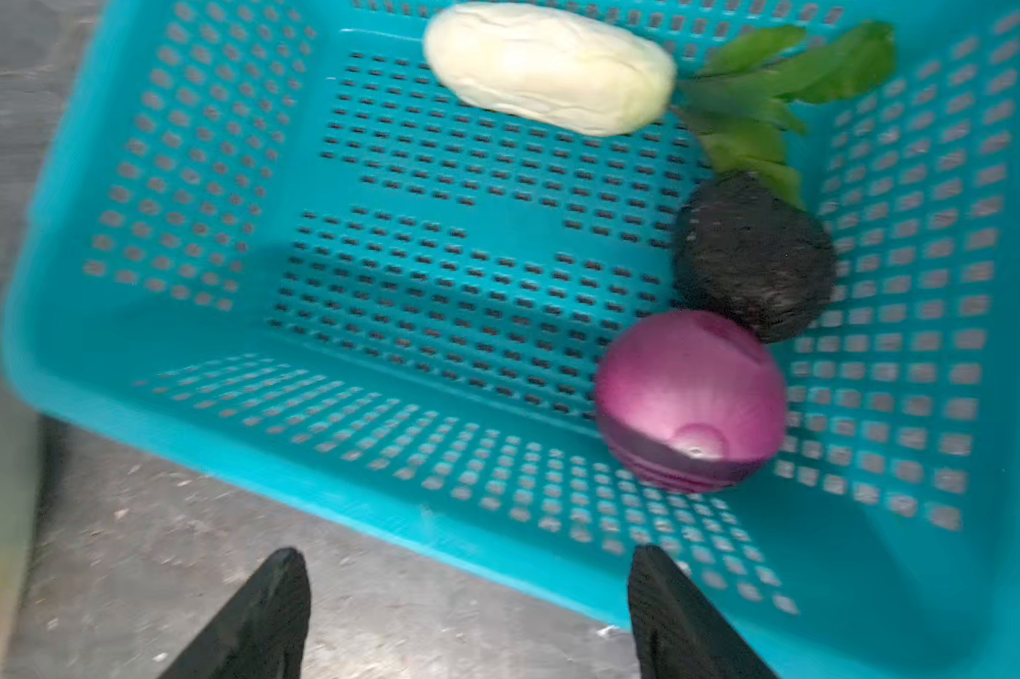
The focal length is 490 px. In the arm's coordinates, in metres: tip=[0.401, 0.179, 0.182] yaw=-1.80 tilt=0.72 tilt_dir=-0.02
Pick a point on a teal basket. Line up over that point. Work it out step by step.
Teal basket: at (310, 484)
Where the gripper would land: (497, 524)
Gap right in the image: about -0.061 m
Gap up in the image: about 0.011 m
Image right, in the arm's axes = (cos(yaw), sin(yaw)) = (cos(-1.80), sin(-1.80)) = (-0.227, -0.974)
Image up, in the arm's axes = (-sin(yaw), cos(yaw)) = (0.974, -0.227)
Move = gap right * image right + gap up * image up = -0.061 * (-0.227, -0.974) + 0.011 * (0.974, -0.227) = (0.025, 0.057) m
Goal = tip + move = (0.401, 0.179) + (0.025, 0.057) = (0.426, 0.236) m
Distance to move = sqrt(0.025^2 + 0.057^2) = 0.062 m
Lined up before moving (within 0.02 m)? 0.062 >= 0.02, so no
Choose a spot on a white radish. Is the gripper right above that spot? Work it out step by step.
White radish: at (549, 71)
Where the gripper would land: (497, 524)
Gap right in the image: about 0.023 m
Gap up in the image: about 0.183 m
Image right, in the arm's axes = (cos(yaw), sin(yaw)) = (cos(-1.80), sin(-1.80)) = (-0.227, -0.974)
Image up, in the arm's axes = (-sin(yaw), cos(yaw)) = (0.974, -0.227)
Move = gap right * image right + gap up * image up = 0.023 * (-0.227, -0.974) + 0.183 * (0.974, -0.227) = (0.173, -0.064) m
Goal = tip + move = (0.401, 0.179) + (0.173, -0.064) = (0.574, 0.115) m
Distance to move = sqrt(0.173^2 + (-0.064)^2) = 0.184 m
Lined up (within 0.02 m)? 0.184 >= 0.02, so no
